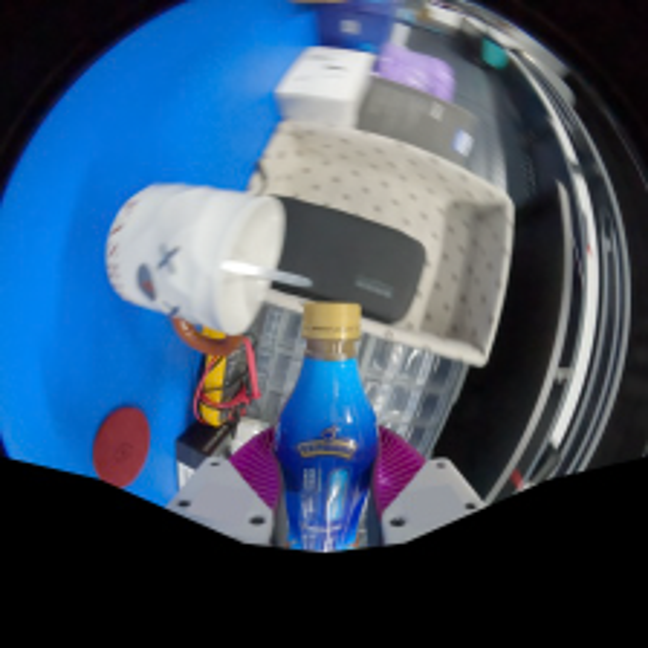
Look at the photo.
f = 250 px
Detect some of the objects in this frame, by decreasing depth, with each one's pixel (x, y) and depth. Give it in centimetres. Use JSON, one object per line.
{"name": "clear plastic organizer", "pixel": [412, 391], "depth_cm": 37.0}
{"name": "black rectangular case", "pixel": [348, 258], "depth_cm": 27.1}
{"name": "yellow multimeter", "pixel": [215, 377], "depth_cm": 27.0}
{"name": "brown ring", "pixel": [186, 331], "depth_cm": 17.1}
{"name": "white paper cup", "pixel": [169, 244], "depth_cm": 9.5}
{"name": "purple object", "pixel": [256, 461], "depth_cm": 9.4}
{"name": "purple object", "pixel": [397, 464], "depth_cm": 9.3}

